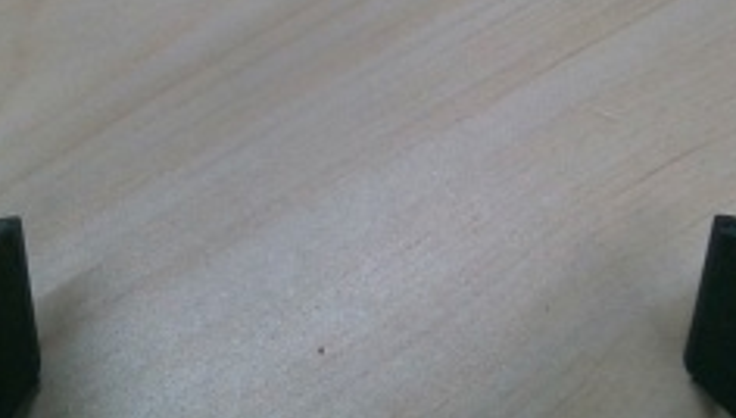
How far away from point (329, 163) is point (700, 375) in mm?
72

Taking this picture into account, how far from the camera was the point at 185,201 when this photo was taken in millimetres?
128

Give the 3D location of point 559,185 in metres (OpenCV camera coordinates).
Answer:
(0.037, -0.005, 0.138)

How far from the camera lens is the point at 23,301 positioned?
0.086 metres

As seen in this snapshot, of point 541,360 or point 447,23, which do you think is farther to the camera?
point 447,23

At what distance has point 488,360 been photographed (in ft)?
0.397

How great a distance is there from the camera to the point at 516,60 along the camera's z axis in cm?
15.2

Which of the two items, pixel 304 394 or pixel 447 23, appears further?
pixel 447 23

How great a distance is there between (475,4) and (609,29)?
0.100 ft

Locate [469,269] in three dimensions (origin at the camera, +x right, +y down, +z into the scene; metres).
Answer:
(0.018, 0.011, 0.128)

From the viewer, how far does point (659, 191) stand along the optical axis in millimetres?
140

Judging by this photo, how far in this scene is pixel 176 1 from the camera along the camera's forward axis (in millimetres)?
150

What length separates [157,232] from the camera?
12.5cm

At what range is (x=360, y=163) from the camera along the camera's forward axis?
0.136 meters

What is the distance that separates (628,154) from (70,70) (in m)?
0.118

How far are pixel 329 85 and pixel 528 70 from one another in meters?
0.044

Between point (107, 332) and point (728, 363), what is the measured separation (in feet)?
0.310

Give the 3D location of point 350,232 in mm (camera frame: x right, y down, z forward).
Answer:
(-4, 4, 129)

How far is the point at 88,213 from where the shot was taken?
0.410 feet

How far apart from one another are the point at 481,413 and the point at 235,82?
0.266 ft
